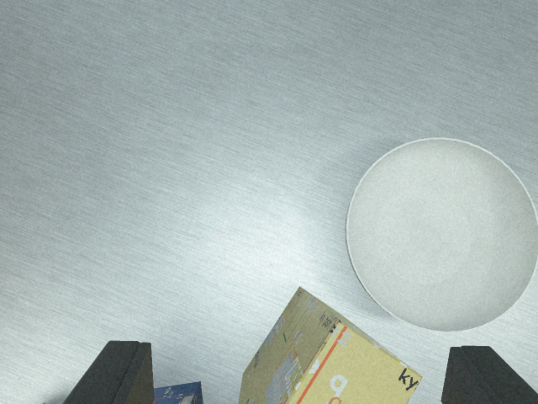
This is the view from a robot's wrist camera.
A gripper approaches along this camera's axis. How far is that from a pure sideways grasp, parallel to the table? 83°
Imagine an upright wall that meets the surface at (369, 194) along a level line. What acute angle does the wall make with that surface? 53°
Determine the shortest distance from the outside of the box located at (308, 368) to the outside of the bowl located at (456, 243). 21 millimetres
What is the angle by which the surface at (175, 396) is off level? 90°
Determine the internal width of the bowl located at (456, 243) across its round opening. 134 millimetres
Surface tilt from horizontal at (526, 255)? 78°
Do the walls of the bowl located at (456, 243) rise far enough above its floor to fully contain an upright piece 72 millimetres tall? no
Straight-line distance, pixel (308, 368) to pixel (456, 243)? 216 millimetres
